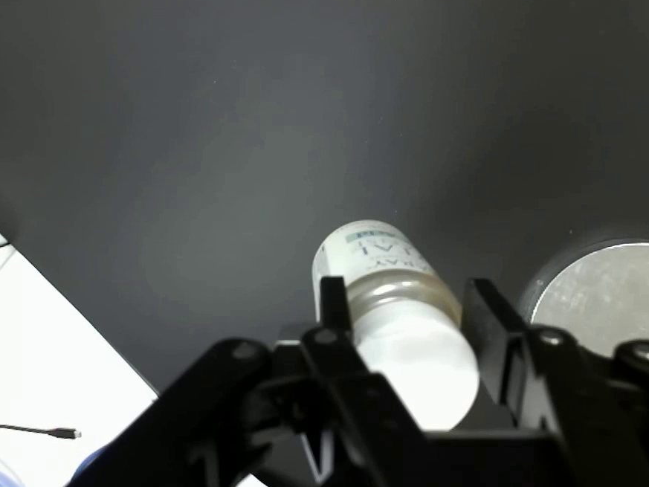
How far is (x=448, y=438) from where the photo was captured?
9.6 cm

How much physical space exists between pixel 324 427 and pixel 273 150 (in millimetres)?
361

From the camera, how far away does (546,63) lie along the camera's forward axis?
1.314 feet

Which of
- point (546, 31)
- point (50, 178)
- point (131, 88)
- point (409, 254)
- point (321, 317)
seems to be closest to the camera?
point (321, 317)

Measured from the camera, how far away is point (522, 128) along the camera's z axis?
0.412m

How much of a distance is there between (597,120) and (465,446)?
376 mm

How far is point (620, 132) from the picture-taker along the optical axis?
1.318 ft

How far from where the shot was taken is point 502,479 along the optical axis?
3.40 inches

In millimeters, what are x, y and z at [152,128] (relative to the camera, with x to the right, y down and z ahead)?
(-145, -97, 459)

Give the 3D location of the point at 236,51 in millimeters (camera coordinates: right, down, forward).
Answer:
(-70, -152, 434)

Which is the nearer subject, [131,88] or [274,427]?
[274,427]

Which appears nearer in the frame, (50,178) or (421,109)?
(421,109)

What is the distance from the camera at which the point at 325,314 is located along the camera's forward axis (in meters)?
0.143

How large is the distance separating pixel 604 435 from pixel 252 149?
1.283ft

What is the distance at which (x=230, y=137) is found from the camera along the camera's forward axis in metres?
0.450

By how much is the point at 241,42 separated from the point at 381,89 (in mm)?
117

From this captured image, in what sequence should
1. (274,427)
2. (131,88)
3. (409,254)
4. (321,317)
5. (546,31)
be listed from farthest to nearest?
(131,88)
(546,31)
(409,254)
(321,317)
(274,427)

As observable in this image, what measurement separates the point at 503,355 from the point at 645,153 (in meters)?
0.338

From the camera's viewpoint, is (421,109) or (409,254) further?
(421,109)

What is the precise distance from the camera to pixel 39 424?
564 millimetres

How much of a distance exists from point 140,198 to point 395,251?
33.3 cm

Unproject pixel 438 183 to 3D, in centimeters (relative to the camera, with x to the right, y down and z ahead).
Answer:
(8.9, -4.7, 43.1)

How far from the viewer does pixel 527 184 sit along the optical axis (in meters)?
0.420
